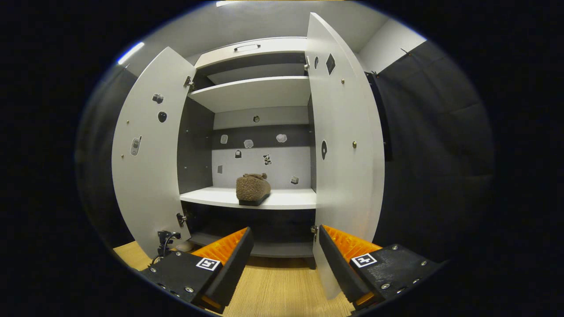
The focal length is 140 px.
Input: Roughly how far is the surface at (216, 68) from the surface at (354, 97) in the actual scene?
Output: 647 millimeters.
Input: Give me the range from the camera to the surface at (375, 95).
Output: 814 millimeters.
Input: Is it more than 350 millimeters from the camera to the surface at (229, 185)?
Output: Yes.
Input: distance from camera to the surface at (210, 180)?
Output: 646 millimeters.
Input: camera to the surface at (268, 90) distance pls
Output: 491 millimeters.
